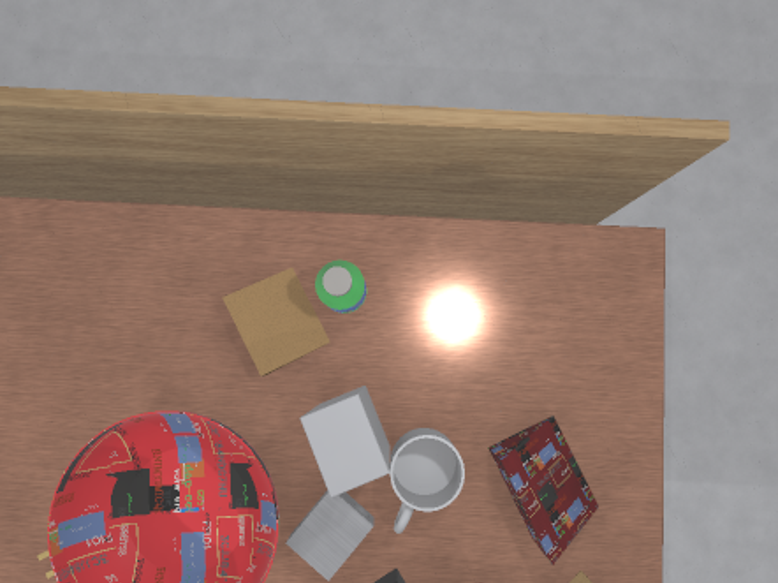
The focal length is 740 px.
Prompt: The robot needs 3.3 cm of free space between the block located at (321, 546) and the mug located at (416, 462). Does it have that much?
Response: No

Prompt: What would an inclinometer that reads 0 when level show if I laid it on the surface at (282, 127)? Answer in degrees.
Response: 90

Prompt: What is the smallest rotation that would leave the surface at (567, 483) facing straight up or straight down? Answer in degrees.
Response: 51

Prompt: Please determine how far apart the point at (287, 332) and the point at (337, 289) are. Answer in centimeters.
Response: 13.3

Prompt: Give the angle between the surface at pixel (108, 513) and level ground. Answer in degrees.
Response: 46

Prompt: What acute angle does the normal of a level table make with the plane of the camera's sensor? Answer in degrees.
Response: 85

